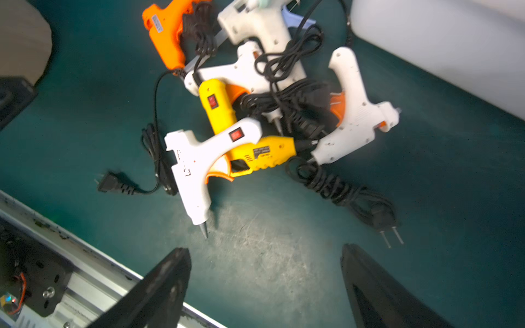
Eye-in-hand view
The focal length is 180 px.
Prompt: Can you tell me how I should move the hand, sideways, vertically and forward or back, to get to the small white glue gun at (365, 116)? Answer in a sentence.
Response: Travel 11.5 cm right, 3.1 cm up and 15.2 cm forward.

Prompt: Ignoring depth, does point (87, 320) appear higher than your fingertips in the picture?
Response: No.

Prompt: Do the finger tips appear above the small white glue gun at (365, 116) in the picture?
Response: No.

